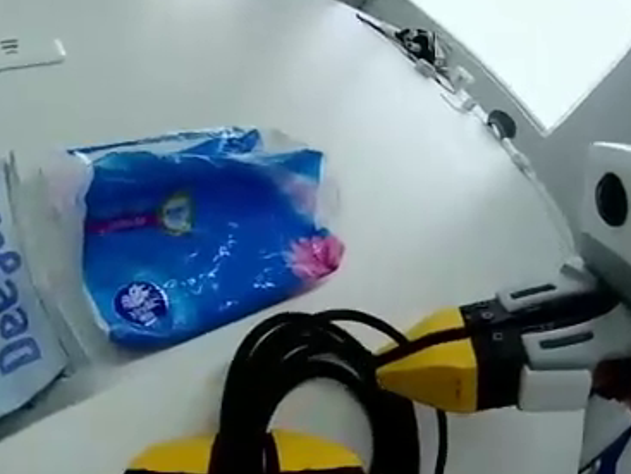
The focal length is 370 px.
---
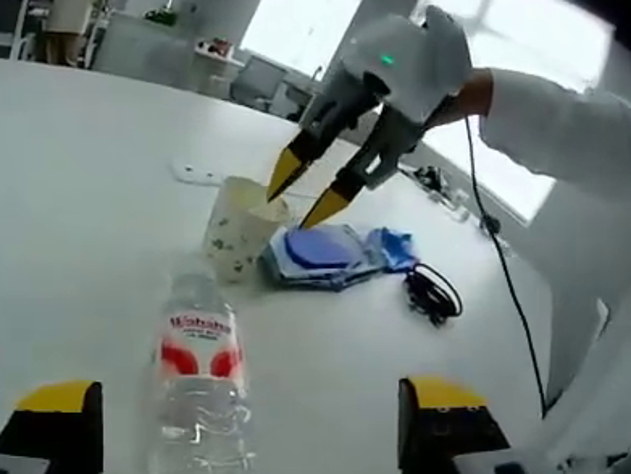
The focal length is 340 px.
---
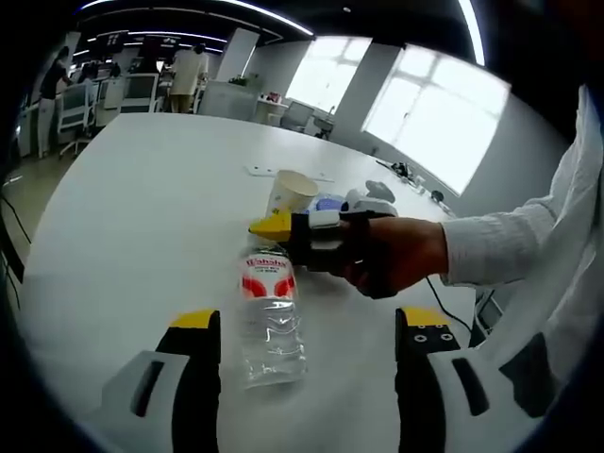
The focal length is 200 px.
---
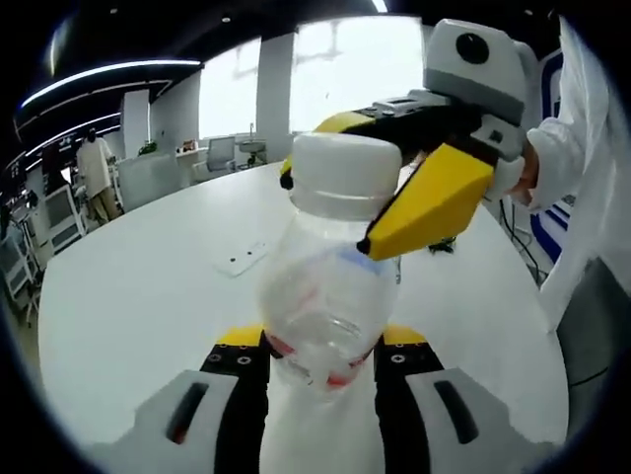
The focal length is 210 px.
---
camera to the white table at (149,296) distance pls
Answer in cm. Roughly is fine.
The estimated depth of the white table at (149,296) from the camera is 22 cm.
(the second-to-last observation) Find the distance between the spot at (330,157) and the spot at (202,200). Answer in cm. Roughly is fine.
The vector from the spot at (330,157) to the spot at (202,200) has a length of 71 cm.
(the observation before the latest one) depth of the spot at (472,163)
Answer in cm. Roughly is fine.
The distance from the camera to the spot at (472,163) comes out to 168 cm.
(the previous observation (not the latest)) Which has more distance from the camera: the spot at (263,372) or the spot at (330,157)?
Depth comparison of the spot at (330,157) and the spot at (263,372): the farther is the spot at (330,157).
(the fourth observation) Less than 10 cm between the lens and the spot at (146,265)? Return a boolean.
false
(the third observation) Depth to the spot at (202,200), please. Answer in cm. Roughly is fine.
The camera is separated from the spot at (202,200) by 29 cm.
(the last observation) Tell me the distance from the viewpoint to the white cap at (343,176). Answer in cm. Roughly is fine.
Relative to the camera, the white cap at (343,176) sits at a depth of 5 cm.
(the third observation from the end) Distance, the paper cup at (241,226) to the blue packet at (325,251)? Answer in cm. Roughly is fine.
The distance of the paper cup at (241,226) from the blue packet at (325,251) is about 18 cm.
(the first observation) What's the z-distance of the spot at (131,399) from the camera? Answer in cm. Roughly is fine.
The camera is separated from the spot at (131,399) by 10 cm.
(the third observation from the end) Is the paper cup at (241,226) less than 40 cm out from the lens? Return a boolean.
true
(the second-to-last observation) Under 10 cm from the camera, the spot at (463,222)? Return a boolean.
false
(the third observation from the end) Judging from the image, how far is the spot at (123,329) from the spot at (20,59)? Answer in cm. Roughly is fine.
The estimated distance from the spot at (20,59) to the spot at (123,329) is 260 cm.
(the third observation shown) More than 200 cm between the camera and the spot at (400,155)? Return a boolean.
true
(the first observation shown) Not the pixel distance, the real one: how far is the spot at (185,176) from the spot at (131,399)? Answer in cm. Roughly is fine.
The real-world distance between the spot at (185,176) and the spot at (131,399) is approximately 9 cm.
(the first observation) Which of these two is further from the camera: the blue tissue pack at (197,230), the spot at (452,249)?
Given the blue tissue pack at (197,230) and the spot at (452,249), the farther one from the lens is the spot at (452,249).
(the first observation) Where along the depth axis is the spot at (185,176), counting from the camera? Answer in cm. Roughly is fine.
The camera sees the spot at (185,176) at a depth of 14 cm.
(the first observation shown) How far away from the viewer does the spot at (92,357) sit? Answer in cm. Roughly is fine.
The distance between the lens and the spot at (92,357) is 10 cm.
